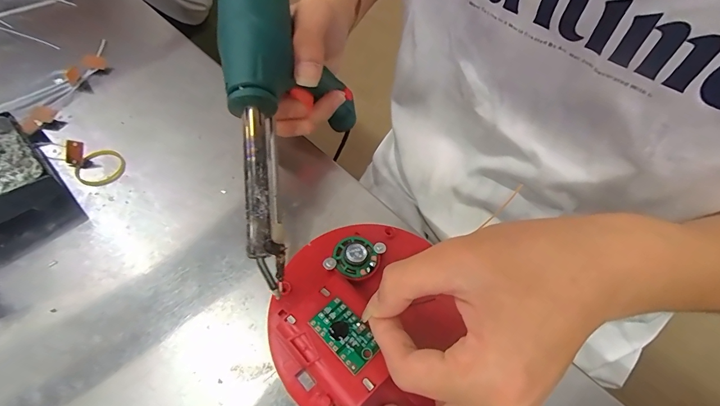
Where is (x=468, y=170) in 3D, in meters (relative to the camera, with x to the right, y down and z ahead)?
(0.101, -0.030, 0.347)

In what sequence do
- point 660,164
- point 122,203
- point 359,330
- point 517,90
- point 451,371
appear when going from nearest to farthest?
1. point 451,371
2. point 359,330
3. point 660,164
4. point 122,203
5. point 517,90

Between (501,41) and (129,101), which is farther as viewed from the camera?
(129,101)

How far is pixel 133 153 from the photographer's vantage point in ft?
0.916

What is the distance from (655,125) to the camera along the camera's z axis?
0.709 ft

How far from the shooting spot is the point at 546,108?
27.4 centimetres

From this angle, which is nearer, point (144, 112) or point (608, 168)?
point (608, 168)

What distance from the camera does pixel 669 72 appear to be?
19.3cm

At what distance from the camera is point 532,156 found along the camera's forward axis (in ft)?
0.955

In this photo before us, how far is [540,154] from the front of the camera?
28.7 centimetres

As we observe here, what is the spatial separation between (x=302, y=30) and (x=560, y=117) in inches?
7.55

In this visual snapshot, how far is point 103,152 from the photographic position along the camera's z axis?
10.78 inches

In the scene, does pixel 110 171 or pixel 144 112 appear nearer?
pixel 110 171

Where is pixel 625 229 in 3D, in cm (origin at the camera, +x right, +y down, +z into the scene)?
(12.3, 1.2, 17.2)

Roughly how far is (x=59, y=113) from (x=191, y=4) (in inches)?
21.11

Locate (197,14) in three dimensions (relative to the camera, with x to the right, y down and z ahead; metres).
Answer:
(-0.348, -0.402, 0.794)

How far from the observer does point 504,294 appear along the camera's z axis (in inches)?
6.07

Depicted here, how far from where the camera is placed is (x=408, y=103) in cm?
38.5

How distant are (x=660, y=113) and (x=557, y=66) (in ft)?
0.210

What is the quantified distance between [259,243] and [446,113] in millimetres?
244

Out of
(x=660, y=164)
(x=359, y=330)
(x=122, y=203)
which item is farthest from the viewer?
(x=122, y=203)

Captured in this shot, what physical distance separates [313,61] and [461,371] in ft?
0.641

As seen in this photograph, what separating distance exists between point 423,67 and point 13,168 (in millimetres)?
321
